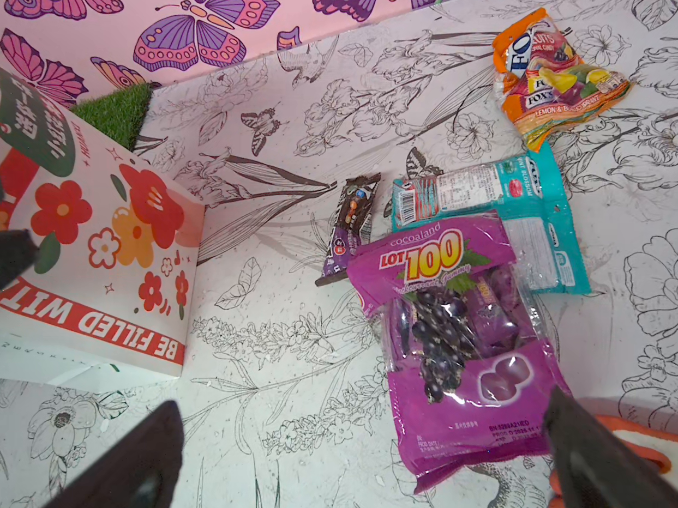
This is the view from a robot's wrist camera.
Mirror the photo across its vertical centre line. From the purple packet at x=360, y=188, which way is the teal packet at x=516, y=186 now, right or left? left
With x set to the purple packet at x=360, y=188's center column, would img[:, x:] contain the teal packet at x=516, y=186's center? yes
